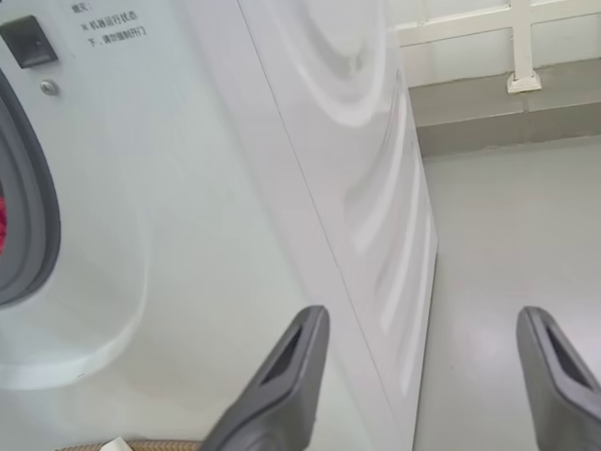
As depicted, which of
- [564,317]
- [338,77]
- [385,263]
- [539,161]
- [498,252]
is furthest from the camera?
[539,161]

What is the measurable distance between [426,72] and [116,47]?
951 mm

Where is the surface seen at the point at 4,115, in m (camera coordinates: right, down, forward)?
(-0.156, -0.059, 0.293)

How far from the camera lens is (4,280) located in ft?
1.271

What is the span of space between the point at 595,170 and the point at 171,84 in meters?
0.790

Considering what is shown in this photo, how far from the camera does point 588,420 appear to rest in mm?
64

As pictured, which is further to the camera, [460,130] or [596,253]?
[460,130]

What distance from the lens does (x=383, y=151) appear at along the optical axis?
0.476m

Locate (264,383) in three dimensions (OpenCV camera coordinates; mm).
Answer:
(-6, 27, 84)

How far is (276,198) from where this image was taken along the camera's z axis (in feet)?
0.877

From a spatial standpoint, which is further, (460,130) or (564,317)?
(460,130)

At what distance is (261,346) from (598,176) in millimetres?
706

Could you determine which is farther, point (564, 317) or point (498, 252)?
point (498, 252)

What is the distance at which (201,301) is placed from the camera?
320mm

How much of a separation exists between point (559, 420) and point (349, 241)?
11.54 inches

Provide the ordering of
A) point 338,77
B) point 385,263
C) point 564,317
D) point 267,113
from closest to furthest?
point 267,113, point 338,77, point 385,263, point 564,317

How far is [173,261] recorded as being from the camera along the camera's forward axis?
0.304 meters

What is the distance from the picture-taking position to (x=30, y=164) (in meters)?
0.311

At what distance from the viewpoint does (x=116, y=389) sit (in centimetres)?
41.8

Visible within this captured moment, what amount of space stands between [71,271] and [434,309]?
44.8cm

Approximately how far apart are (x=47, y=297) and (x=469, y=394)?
1.380ft

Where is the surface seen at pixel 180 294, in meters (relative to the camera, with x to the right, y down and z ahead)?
(-0.073, 0.043, 0.321)

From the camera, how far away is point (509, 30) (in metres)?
0.950
